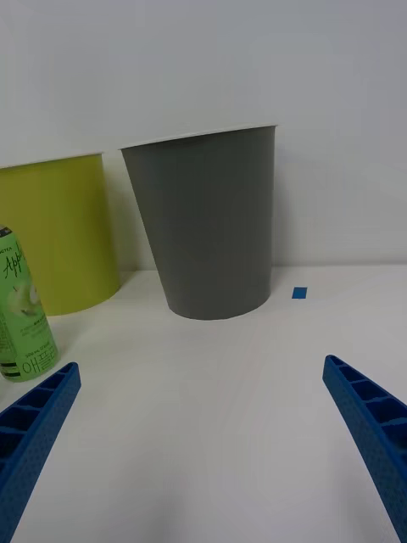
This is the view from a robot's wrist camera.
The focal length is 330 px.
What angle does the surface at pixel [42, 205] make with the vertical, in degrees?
9
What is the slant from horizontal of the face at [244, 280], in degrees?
85
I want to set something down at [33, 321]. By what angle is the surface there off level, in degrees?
90
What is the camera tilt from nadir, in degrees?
69
